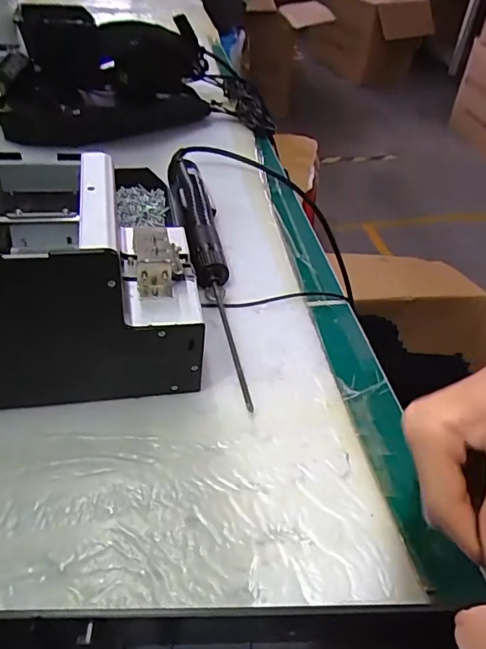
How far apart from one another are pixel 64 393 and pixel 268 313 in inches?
7.67

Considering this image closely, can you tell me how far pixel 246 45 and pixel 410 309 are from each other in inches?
67.19

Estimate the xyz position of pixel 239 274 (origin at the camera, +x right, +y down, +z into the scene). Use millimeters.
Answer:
(-3, -50, 523)

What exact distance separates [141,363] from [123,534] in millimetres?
119

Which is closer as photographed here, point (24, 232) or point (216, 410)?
point (24, 232)

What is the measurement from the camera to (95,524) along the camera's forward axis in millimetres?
324

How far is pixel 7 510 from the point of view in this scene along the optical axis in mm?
324

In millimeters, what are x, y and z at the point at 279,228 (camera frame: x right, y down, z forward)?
(41, -109, 592)

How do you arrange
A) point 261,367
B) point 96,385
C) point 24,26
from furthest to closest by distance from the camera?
1. point 24,26
2. point 261,367
3. point 96,385

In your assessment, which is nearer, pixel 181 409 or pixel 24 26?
pixel 181 409

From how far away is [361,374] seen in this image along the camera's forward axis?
1.475 ft

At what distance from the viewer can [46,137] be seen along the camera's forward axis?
67.6cm

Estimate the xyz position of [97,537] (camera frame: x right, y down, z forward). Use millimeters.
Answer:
(-91, 133, 319)

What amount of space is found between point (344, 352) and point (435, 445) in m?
0.237

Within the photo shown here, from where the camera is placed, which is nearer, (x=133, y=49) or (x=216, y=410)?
(x=216, y=410)

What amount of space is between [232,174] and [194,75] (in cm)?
23.1

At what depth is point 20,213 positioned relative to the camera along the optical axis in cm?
34.4

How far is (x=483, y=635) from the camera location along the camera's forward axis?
0.457ft

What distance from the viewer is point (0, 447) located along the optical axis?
0.357 m

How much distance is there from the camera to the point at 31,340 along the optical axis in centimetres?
34.6

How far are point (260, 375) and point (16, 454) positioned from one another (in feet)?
0.633

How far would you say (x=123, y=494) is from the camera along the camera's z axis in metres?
0.341

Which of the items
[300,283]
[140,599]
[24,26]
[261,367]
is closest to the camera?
[140,599]
